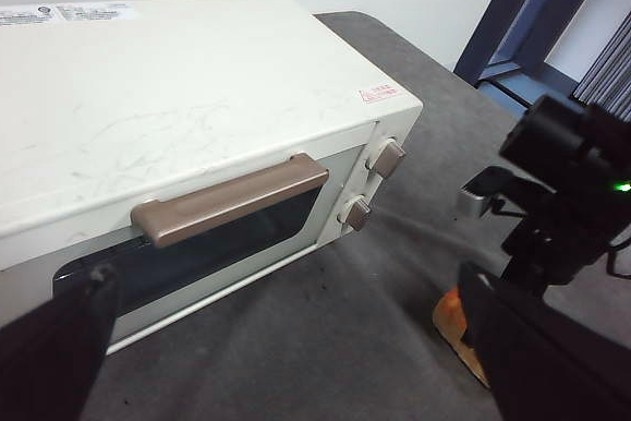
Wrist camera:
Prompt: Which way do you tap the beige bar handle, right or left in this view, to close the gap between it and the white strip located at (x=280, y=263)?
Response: Right.

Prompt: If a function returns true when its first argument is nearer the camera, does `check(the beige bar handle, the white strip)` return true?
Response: Yes.

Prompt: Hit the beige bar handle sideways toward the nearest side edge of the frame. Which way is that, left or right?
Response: Left.

